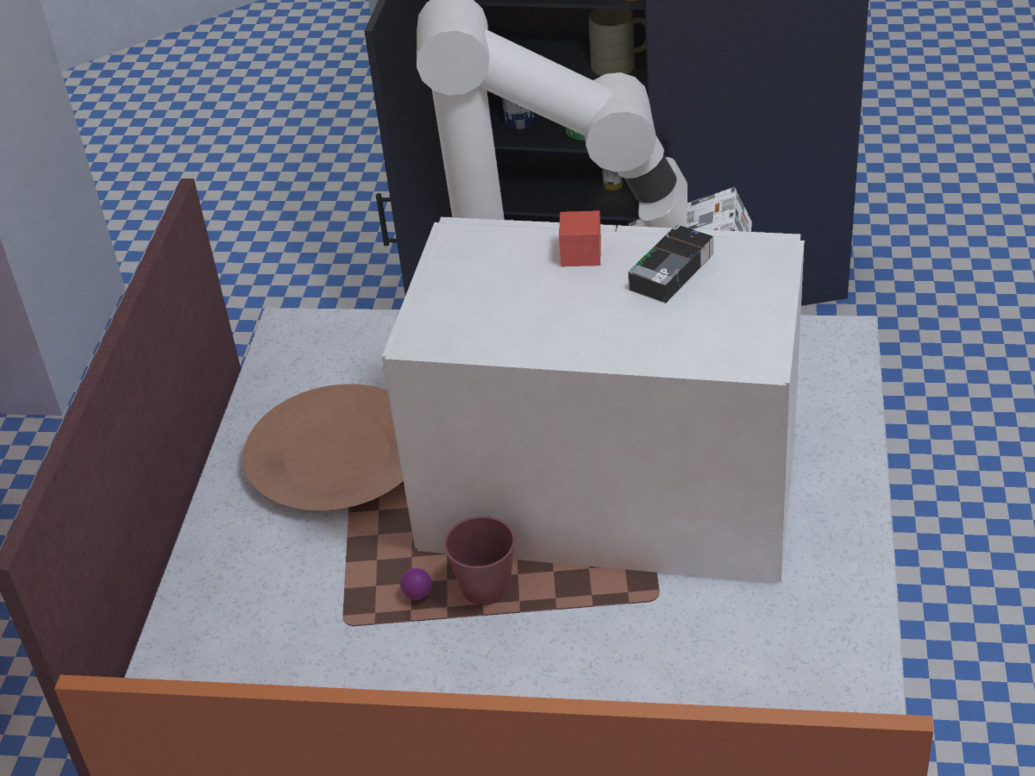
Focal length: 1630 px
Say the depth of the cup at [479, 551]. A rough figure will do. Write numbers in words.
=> Two hundred six centimetres.
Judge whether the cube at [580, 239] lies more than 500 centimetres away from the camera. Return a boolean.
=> False
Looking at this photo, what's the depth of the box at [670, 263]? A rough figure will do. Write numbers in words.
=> One hundred ninety-five centimetres.
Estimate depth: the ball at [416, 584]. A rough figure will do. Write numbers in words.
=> Two hundred two centimetres.
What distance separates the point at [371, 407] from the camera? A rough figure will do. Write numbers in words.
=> Two hundred thirty-two centimetres.
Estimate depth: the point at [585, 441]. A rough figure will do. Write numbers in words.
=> One hundred ninety-two centimetres.
